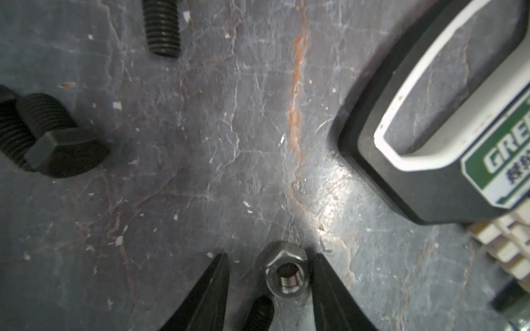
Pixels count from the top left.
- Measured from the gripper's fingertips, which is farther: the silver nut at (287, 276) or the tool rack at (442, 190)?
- The tool rack
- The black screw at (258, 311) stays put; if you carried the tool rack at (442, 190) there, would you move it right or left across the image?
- Left
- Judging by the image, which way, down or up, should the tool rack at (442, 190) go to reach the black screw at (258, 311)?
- Down
